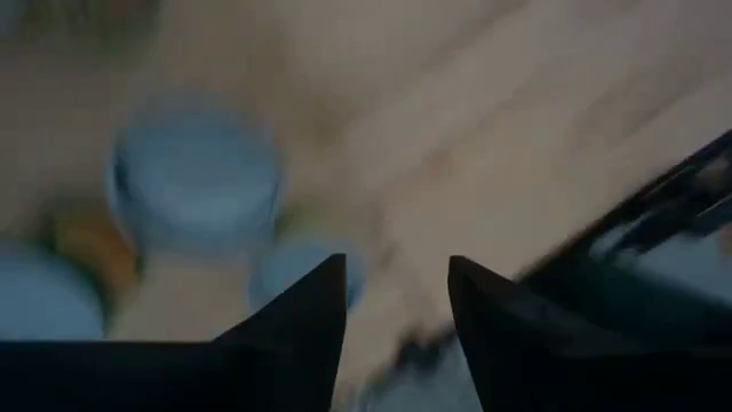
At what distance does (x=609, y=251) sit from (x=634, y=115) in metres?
0.12

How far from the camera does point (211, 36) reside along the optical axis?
0.17m

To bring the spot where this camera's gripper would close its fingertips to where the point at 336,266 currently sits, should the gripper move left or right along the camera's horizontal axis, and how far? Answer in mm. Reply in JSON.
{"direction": "left", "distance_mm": 18}

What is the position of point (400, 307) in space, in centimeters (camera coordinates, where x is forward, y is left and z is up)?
(31.8, -2.8, -8.4)

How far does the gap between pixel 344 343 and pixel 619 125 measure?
28.6cm

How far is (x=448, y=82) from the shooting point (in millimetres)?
246

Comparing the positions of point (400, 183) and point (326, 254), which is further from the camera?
point (400, 183)

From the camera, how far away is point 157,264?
0.680 feet

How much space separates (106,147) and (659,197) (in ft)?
1.28

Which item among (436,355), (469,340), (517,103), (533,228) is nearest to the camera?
(469,340)

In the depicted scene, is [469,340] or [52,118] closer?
[469,340]

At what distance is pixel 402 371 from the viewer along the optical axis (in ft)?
1.15

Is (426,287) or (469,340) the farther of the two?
(426,287)

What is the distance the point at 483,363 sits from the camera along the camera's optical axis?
0.271 feet

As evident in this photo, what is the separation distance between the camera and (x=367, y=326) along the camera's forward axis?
12.57 inches

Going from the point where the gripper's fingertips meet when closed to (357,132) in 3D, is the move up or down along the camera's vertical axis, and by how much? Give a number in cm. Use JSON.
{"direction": "up", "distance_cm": 7.1}

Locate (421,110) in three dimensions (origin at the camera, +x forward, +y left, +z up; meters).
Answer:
(0.250, -0.036, 0.067)

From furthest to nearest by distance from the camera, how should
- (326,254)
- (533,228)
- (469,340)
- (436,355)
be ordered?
(436,355), (533,228), (326,254), (469,340)

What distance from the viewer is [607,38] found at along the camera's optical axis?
0.840 feet

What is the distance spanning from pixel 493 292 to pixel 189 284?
0.19m

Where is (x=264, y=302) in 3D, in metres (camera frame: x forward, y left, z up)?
(0.231, 0.065, -0.058)

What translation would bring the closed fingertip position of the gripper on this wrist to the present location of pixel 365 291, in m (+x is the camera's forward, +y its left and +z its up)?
(0.194, 0.013, -0.048)

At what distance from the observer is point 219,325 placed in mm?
233

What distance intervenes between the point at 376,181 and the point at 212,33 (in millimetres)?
137

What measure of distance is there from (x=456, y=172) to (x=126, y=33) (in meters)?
0.21

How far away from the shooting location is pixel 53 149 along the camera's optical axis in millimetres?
173

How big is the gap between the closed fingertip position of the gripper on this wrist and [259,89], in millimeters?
144
